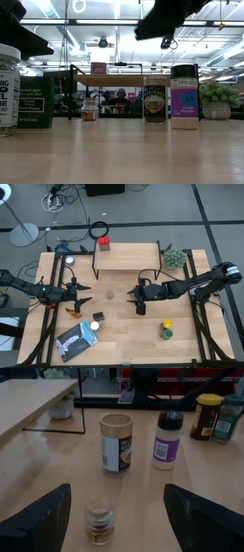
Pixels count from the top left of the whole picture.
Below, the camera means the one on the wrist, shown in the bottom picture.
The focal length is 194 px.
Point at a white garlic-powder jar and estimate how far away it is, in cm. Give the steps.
Location: (167, 440)
Edges: (162, 469), (172, 411)
Span in pixels = sqrt((172 - 162)^2 + (469 - 411)^2) = 59 px
True span ≈ 11.5 cm
Distance from the camera = focal length * true span / span in pixels = 194 * 11.5 / 59 = 37.8 cm
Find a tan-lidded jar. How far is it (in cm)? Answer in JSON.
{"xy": [116, 444], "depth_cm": 33.7}
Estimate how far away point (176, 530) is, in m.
0.093
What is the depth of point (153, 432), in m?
0.530
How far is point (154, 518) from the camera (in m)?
0.298
